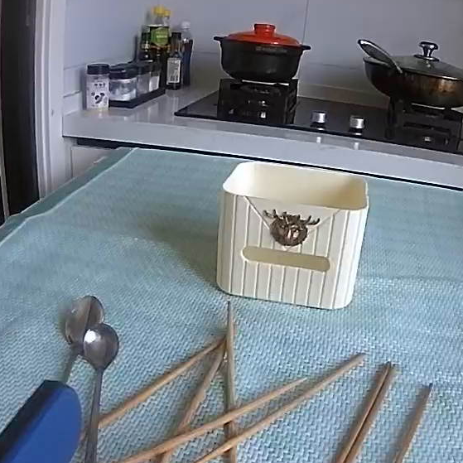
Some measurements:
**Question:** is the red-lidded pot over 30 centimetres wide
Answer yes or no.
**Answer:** No.

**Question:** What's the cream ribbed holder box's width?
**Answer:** Roughly 15.9 centimetres.

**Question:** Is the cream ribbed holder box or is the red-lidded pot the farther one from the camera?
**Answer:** The red-lidded pot.

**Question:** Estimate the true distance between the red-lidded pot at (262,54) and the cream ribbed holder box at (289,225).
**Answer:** Roughly 80.5 centimetres.

